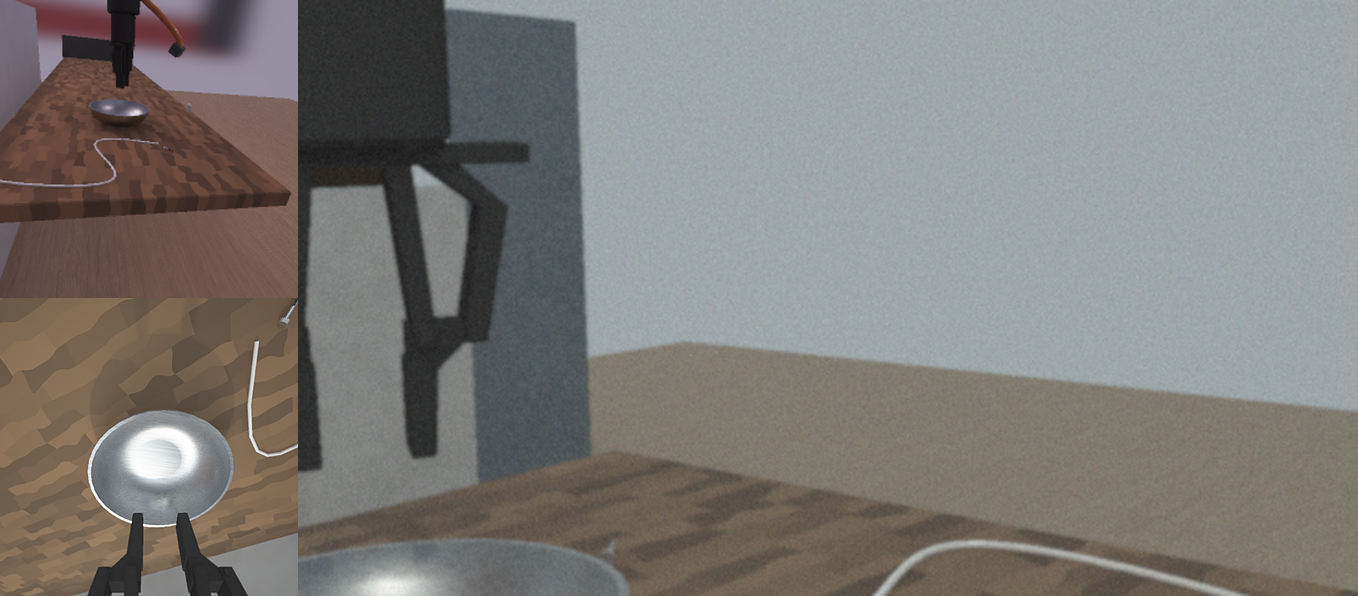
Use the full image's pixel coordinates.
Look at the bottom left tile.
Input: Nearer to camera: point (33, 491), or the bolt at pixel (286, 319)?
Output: bolt at pixel (286, 319)
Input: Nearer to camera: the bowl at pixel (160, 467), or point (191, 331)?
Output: point (191, 331)
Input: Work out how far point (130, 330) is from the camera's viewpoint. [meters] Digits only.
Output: 0.144
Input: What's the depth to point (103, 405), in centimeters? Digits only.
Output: 17.4
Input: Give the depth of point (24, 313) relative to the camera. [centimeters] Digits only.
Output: 13.5
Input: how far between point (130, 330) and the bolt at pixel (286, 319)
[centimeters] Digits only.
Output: 12.9
